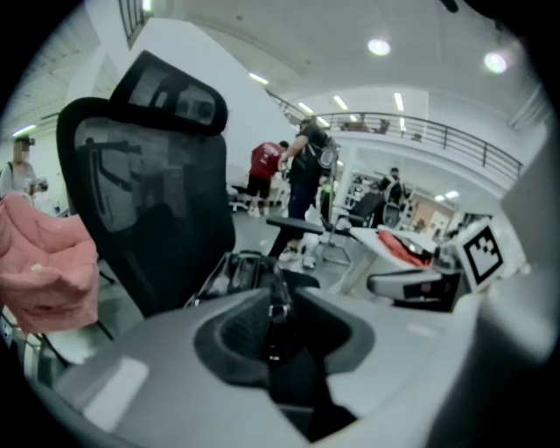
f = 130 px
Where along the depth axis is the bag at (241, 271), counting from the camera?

It's 44.1 cm away.

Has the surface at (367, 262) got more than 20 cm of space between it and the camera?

yep

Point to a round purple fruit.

I can't tell, because I don't see any round purple fruit.

